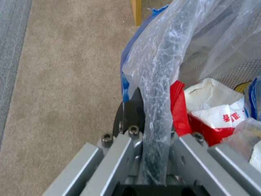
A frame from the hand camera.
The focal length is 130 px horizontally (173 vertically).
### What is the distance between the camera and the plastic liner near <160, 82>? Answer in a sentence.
The plastic liner near <160, 82> sits 4 inches from the camera.

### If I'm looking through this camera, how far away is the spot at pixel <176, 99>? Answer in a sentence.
Seen from the camera, the spot at pixel <176, 99> lies at a depth of 4 inches.

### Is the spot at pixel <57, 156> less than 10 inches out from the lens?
Nope.

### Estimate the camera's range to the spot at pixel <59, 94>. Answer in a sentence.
In this image, the depth of the spot at pixel <59, 94> is roughly 20 inches.

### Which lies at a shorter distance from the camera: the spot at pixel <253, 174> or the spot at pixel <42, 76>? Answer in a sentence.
Between the spot at pixel <253, 174> and the spot at pixel <42, 76>, the lens is nearest to the spot at pixel <253, 174>.

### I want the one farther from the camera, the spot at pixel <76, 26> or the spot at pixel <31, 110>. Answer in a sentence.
From the camera's viewpoint, the farther of the spot at pixel <76, 26> and the spot at pixel <31, 110> is the spot at pixel <76, 26>.

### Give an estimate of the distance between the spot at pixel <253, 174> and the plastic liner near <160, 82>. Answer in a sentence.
A straight line from the spot at pixel <253, 174> to the plastic liner near <160, 82> would be 2 inches long.

